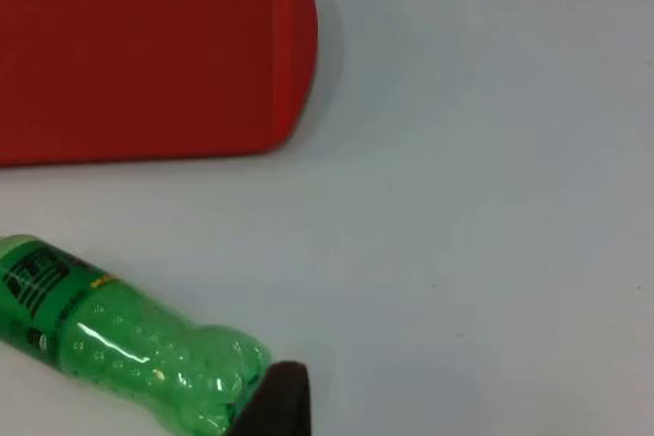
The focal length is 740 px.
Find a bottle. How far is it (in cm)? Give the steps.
Location: (24, 291)
Endpoints: (75, 376), (120, 279)
Size in pixels = √((120 - 75)² + (376 - 279)²) = 107 px
Actual size ≈ 5.5 cm
Depth = focal length · actual size / size in pixels = 740 · 5.5 / 107 = 38.0 cm
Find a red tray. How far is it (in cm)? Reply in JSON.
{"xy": [112, 56], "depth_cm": 60.8}
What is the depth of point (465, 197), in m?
0.51
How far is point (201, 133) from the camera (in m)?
0.55
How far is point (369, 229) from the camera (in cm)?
49.1
